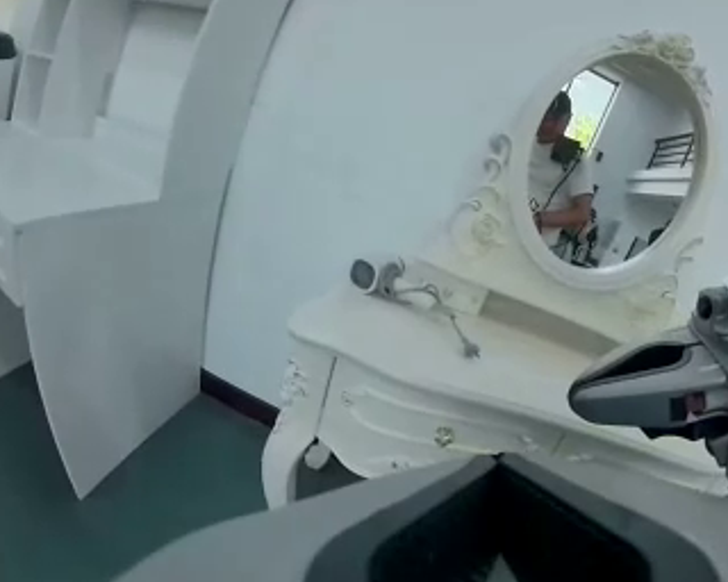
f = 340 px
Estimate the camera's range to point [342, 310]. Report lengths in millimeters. ~630 mm
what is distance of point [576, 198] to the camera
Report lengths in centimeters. ~74.0 cm
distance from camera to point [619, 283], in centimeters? ~71.5 cm
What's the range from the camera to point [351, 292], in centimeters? ~70.9 cm
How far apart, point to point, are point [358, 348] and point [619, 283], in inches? ~27.2 in
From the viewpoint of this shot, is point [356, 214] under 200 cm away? yes
